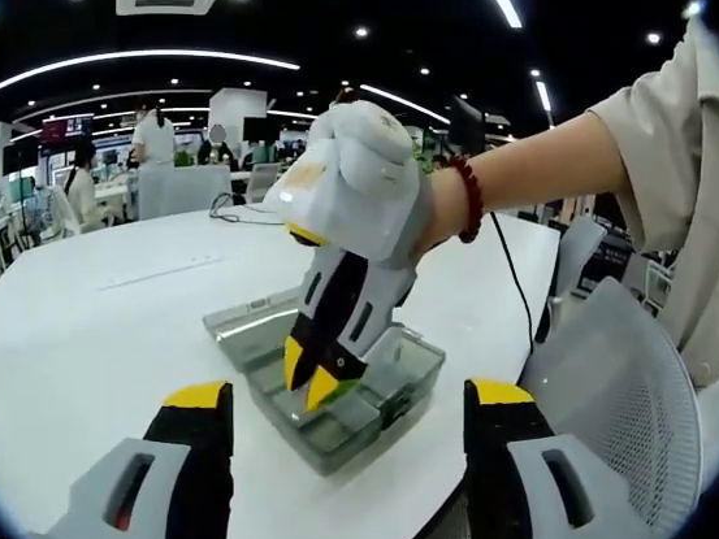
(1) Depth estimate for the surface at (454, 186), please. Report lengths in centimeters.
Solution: 16 cm
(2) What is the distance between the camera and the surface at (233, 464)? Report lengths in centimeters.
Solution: 16 cm
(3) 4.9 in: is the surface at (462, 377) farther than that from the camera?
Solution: Yep
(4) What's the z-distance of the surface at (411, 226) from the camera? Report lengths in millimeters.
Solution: 143 mm
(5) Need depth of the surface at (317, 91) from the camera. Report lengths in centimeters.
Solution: 510 cm
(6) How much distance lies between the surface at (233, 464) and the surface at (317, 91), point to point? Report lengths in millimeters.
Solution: 6463 mm
